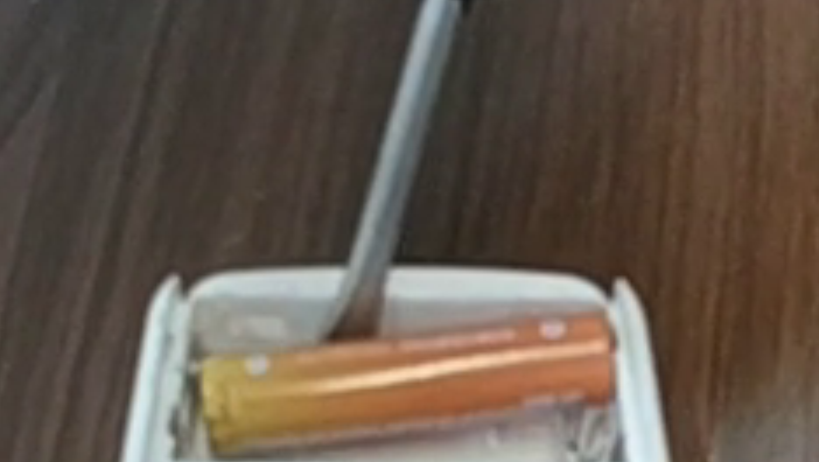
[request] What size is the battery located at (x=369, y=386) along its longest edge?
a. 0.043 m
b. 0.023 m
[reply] a
